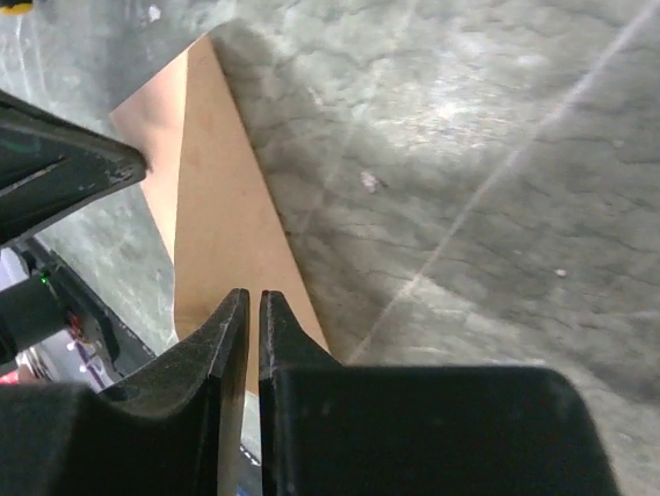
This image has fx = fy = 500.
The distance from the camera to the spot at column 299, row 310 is 19 cm.
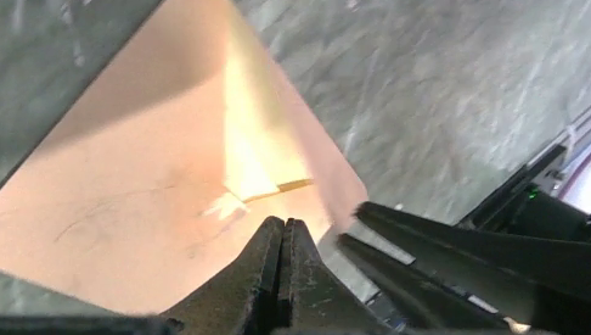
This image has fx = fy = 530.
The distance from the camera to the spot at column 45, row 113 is 15 cm.
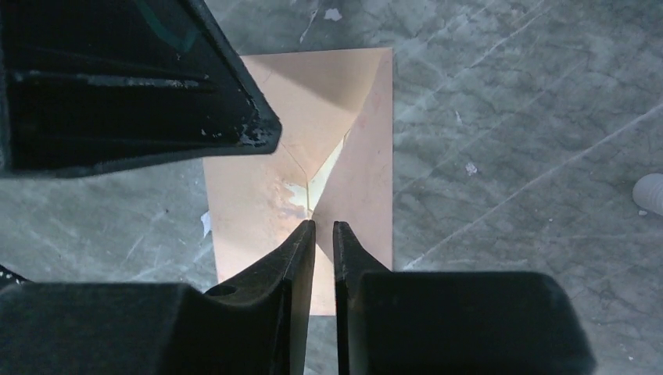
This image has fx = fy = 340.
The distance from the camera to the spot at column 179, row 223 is 22 cm.
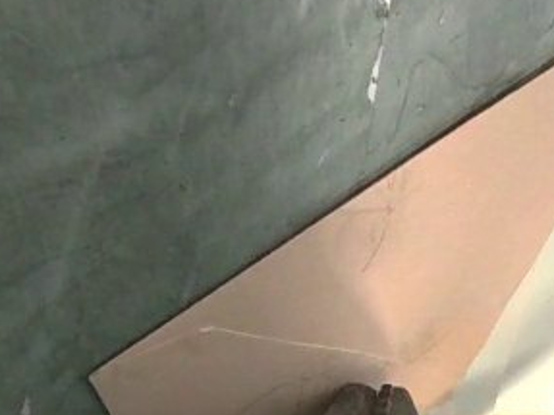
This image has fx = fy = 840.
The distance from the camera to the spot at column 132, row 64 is 8 cm.
